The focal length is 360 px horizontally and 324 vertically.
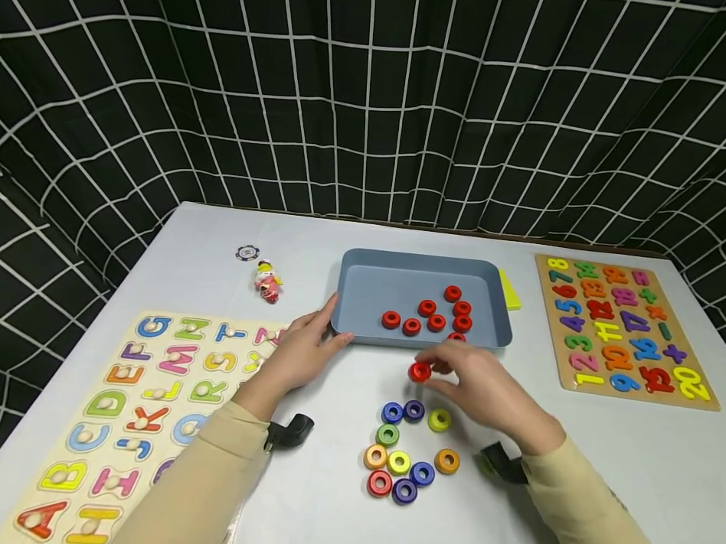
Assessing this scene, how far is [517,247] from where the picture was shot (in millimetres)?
708

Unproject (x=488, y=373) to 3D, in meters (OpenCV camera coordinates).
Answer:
(0.130, 0.117, 0.369)

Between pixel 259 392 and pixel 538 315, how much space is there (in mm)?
451

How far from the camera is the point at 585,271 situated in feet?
2.159

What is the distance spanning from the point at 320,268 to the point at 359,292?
0.092 metres

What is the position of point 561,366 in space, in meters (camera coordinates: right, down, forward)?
(0.298, 0.158, 0.528)

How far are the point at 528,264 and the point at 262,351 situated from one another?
49.5cm

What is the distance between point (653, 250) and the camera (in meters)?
0.722

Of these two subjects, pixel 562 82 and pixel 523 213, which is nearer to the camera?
pixel 562 82

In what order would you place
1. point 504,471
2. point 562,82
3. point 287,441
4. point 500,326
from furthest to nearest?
point 500,326, point 562,82, point 287,441, point 504,471

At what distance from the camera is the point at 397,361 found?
53.3cm

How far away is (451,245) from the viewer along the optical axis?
0.694m

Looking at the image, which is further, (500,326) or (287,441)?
(500,326)

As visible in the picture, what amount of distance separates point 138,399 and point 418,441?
353 millimetres

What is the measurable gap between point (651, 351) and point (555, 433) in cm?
34.7

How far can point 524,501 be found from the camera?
414 mm

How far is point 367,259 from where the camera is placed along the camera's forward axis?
2.118 feet

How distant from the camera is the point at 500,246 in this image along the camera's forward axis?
0.706 metres

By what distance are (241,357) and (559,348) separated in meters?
0.476

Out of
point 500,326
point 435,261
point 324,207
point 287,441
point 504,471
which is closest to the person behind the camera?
point 504,471

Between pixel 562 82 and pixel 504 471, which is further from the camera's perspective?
pixel 562 82

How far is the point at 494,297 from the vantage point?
2.005 feet

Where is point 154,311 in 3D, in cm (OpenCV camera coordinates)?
(-30.4, 6.5, 55.8)
